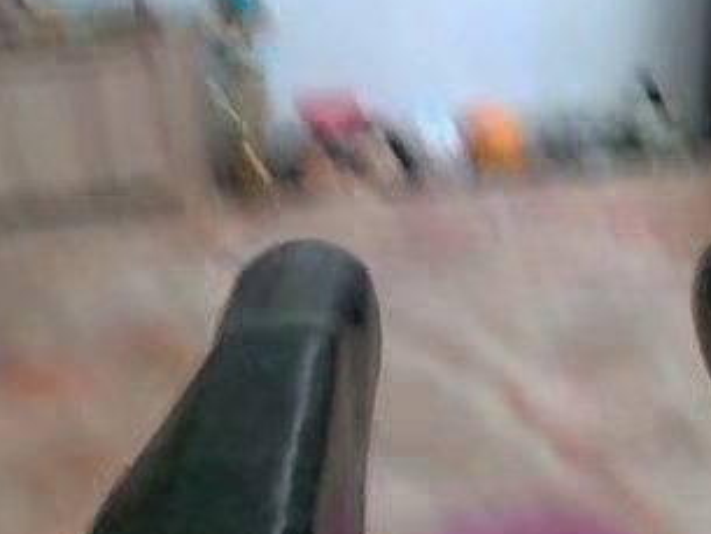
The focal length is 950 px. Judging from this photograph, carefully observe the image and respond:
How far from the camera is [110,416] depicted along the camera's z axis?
48.6 centimetres

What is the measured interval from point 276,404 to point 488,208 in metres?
0.77

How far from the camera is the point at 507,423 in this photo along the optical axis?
1.445ft

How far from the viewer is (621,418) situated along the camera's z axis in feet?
1.43

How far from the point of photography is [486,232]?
762 millimetres

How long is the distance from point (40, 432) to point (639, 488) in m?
0.29

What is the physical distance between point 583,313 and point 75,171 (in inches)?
25.41

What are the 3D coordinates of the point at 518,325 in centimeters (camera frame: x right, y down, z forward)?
(9.7, 3.5, 55.0)

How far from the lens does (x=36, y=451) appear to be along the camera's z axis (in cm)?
45.8

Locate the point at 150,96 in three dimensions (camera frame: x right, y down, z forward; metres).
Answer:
(-0.211, -0.175, 0.992)

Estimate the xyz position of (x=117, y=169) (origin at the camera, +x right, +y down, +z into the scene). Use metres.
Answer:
(-0.252, -0.104, 1.022)

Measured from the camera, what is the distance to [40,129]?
3.270 ft

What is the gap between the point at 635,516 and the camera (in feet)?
1.18

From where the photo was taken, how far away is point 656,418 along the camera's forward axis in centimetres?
43.4

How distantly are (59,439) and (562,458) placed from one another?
245 millimetres

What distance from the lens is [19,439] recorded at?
0.47 m
